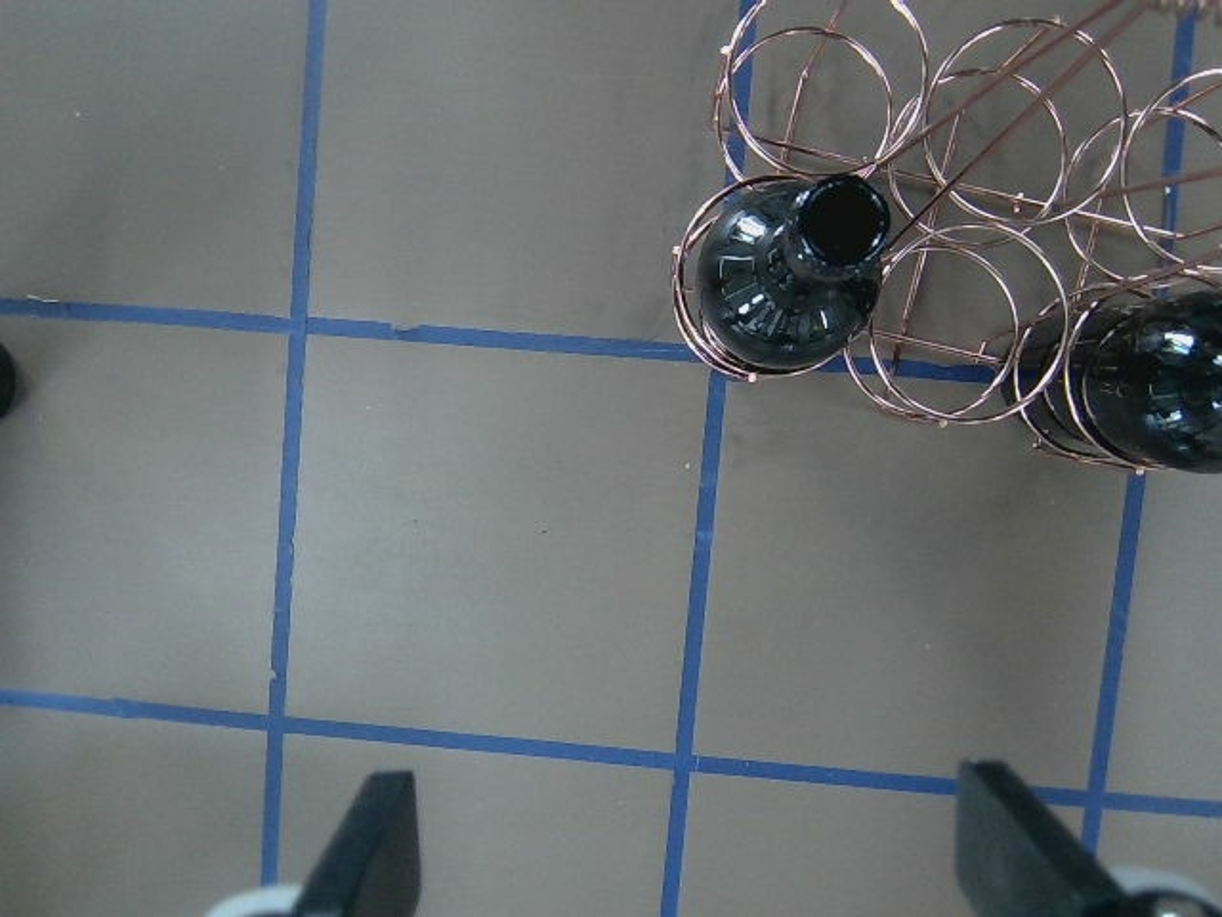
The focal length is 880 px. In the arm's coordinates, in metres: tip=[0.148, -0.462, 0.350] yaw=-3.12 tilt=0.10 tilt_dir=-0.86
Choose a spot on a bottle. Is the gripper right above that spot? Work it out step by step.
Bottle: at (791, 253)
Where the gripper would land: (676, 547)
Error right in the picture ~ 0.035 m
Error up in the picture ~ 0.117 m
Picture right, in the arm's axes = (cos(yaw), sin(yaw)) = (cos(-3.12), sin(-3.12)) = (-1.000, -0.022)
Picture up, in the arm's axes = (-sin(yaw), cos(yaw)) = (0.022, -1.000)
Move = error right * picture right + error up * picture up = 0.035 * (-1.000, -0.022) + 0.117 * (0.022, -1.000) = (-0.032, -0.118) m
Goal = tip + move = (0.148, -0.462) + (-0.032, -0.118) = (0.116, -0.580) m
Length of the move = sqrt((-0.032)**2 + (-0.118)**2) = 0.122 m
Lined up (within 0.02 m)? 0.122 >= 0.02, so no
